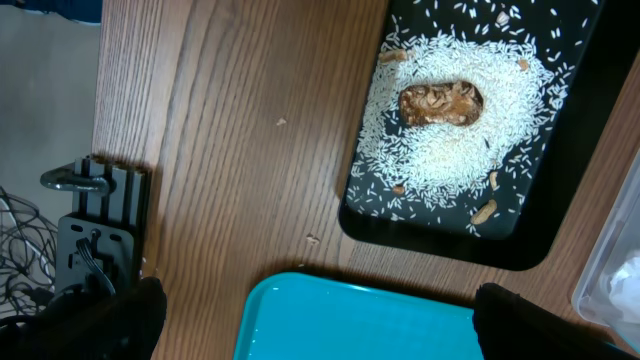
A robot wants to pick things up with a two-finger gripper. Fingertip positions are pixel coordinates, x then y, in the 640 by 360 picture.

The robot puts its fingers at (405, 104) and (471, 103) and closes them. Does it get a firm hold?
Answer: No

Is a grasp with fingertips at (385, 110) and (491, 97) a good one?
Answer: Yes

